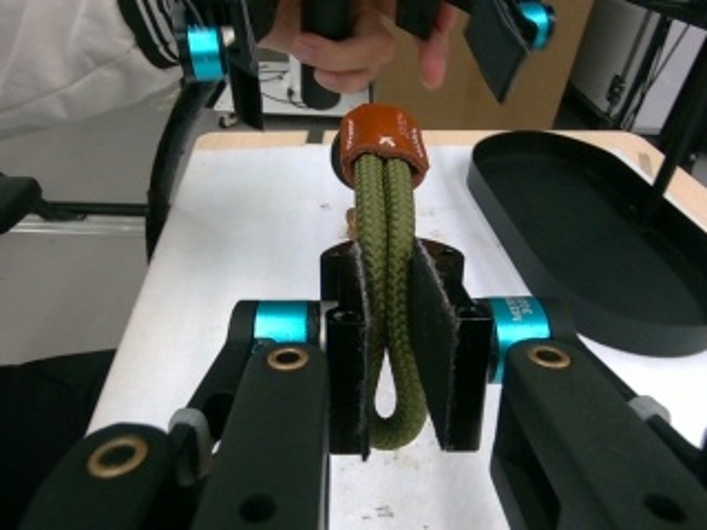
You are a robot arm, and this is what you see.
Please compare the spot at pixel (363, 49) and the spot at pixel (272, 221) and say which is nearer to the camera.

The spot at pixel (363, 49).

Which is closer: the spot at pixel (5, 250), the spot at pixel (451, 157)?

The spot at pixel (451, 157).

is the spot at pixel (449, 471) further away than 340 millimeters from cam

No.

